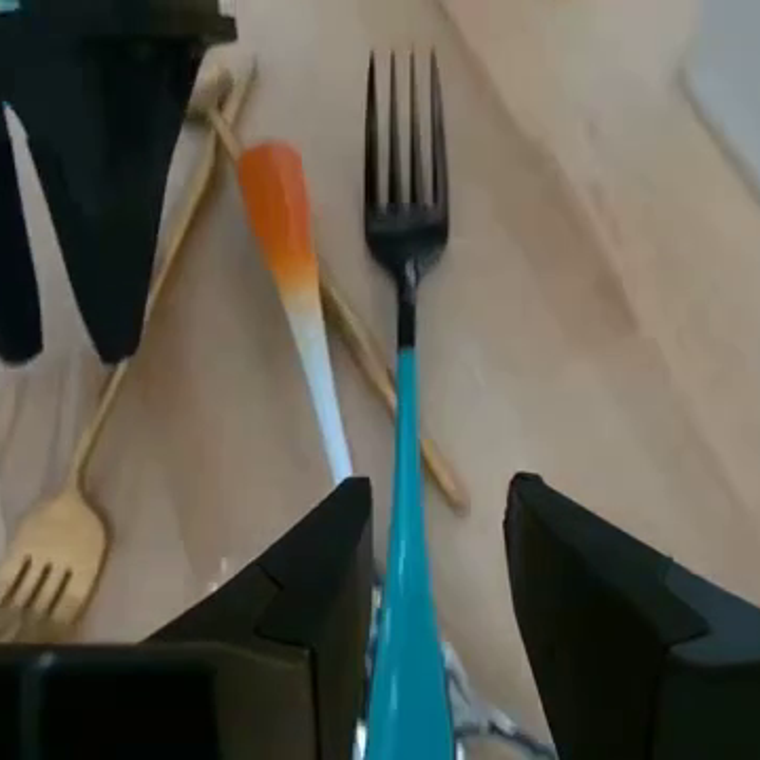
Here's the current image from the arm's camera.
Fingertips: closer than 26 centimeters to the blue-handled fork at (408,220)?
Yes

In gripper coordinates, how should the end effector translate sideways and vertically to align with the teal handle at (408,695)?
Left 0.4 centimeters, then down 6.9 centimeters

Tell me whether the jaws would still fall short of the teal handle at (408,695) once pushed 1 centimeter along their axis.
Yes

